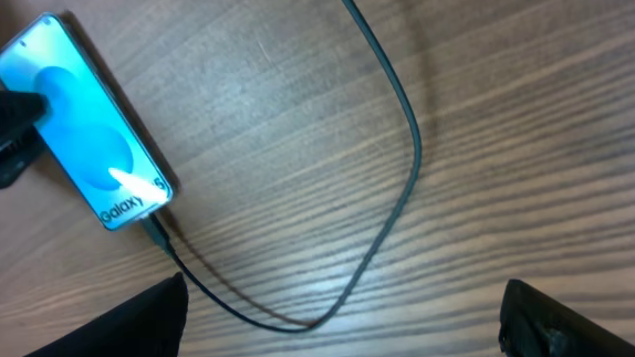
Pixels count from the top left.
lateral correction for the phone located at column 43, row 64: 21cm to the left
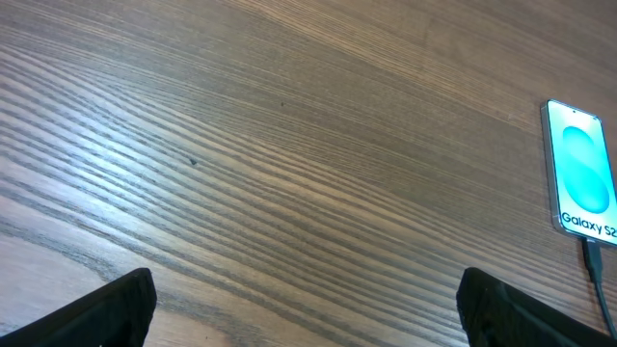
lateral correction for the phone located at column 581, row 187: 26cm to the right
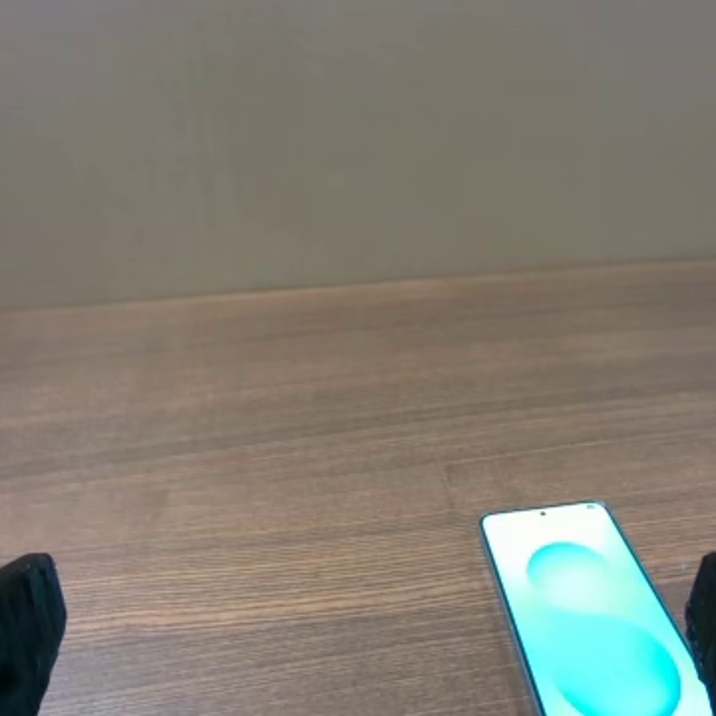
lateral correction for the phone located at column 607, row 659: 10cm to the right
